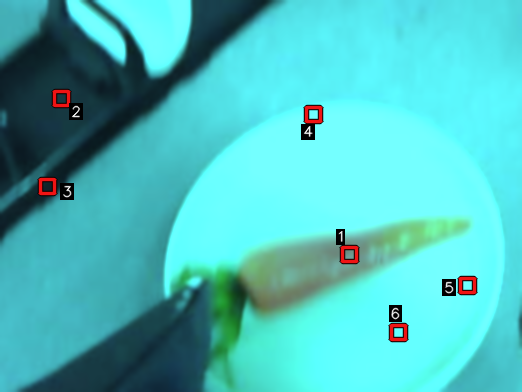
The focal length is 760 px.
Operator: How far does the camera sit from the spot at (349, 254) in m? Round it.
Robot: 0.45 m
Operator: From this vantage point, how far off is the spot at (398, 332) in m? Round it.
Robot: 0.45 m
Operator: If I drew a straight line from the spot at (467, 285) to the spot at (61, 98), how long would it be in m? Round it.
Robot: 0.33 m
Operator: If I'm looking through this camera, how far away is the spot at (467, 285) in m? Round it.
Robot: 0.44 m
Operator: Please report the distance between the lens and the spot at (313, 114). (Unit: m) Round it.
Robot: 0.50 m
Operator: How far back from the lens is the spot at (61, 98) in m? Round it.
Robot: 0.58 m
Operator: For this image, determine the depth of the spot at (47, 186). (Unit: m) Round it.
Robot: 0.54 m
